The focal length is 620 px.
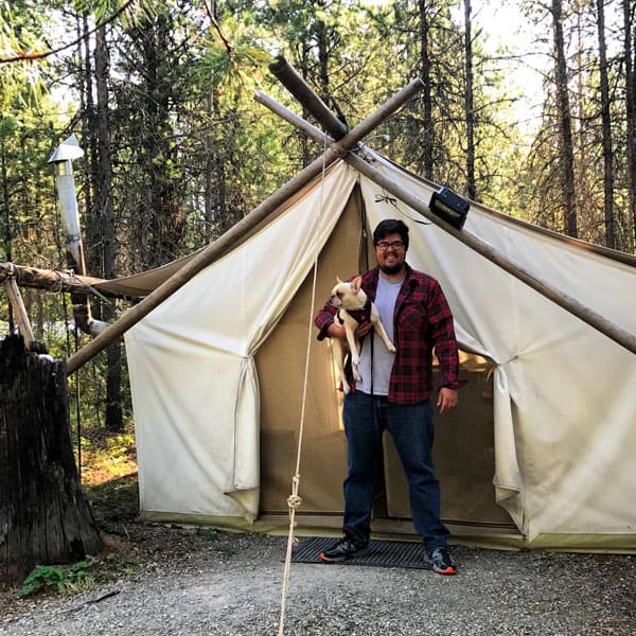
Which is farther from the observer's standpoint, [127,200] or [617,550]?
[127,200]

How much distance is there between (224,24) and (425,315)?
6.20ft

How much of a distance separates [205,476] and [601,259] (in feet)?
9.56

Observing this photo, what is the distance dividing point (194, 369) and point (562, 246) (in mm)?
2536

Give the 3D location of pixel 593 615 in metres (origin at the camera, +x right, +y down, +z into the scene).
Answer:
(1.23, 1.33, 2.76)

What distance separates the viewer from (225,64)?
3.10m

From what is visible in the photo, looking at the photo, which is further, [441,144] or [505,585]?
[441,144]

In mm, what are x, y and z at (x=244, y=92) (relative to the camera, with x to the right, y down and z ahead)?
(-413, -1261, 3449)

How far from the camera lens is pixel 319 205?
412 centimetres

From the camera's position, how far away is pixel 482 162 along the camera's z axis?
9.27 meters

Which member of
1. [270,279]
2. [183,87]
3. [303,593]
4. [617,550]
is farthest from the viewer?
[183,87]

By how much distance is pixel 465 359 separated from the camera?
3.96 meters

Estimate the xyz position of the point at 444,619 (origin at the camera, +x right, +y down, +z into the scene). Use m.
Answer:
(0.56, 1.33, 2.71)

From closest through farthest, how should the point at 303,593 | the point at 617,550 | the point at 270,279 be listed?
the point at 303,593 → the point at 617,550 → the point at 270,279

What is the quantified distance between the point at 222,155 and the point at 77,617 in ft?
22.1

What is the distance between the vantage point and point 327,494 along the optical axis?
13.7 ft

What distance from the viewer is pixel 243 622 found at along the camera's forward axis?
8.90ft

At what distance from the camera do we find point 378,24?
30.3 feet

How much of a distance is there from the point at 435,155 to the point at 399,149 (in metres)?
1.09

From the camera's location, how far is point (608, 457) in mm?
3516

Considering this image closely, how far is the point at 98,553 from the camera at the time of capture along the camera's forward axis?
3.58m

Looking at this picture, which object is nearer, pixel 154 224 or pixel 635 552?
pixel 635 552

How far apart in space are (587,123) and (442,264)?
6.47 metres
